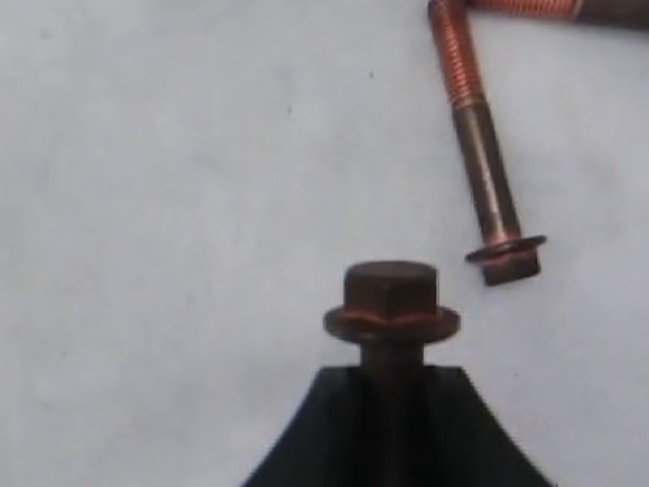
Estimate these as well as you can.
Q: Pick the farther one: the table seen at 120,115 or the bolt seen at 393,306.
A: table
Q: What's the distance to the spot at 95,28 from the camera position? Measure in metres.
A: 0.194
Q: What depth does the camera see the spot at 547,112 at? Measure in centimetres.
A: 21.0
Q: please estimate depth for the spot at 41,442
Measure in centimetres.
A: 18.9
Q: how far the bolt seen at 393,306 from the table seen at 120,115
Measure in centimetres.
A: 11.6
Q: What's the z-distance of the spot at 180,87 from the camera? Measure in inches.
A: 7.7
